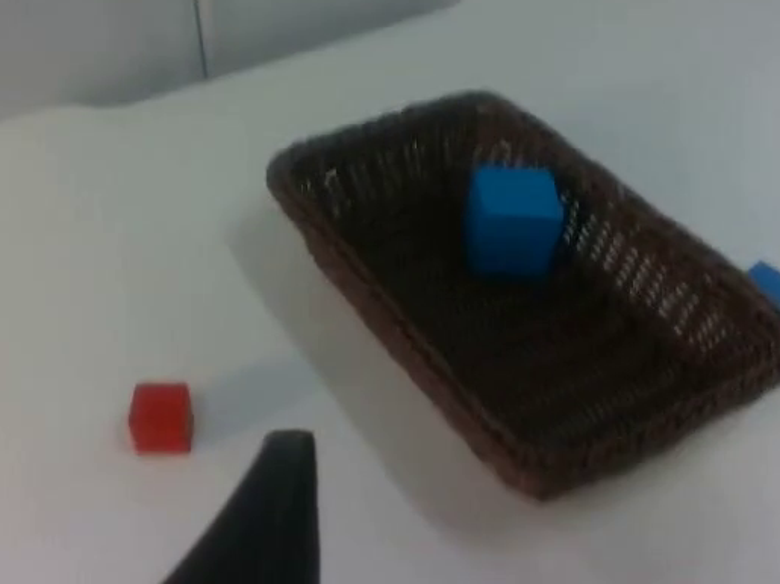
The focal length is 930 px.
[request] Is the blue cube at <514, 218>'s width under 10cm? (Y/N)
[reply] Y
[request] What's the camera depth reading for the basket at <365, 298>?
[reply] 50.2cm
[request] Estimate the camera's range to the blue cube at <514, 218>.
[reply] 55.7cm
